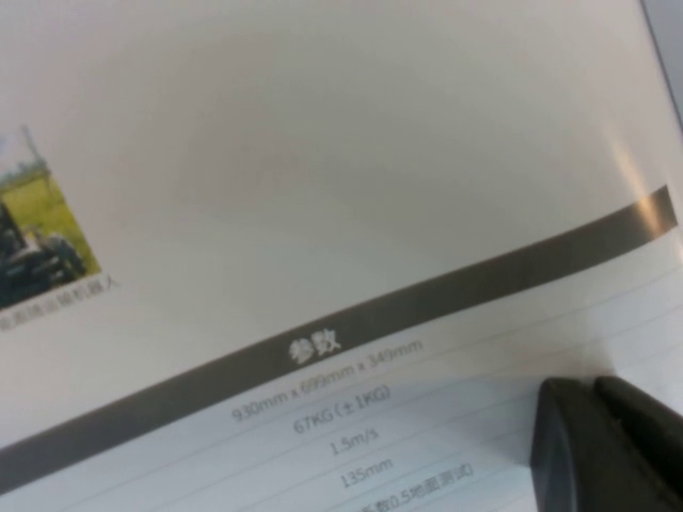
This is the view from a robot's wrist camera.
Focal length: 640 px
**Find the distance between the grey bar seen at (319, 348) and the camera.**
0.11 meters.

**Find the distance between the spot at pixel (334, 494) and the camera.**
0.11 meters.

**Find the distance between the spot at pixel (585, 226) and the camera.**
0.12 meters.

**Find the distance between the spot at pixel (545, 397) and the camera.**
0.11 meters.

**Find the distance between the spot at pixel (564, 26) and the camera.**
0.12 meters.

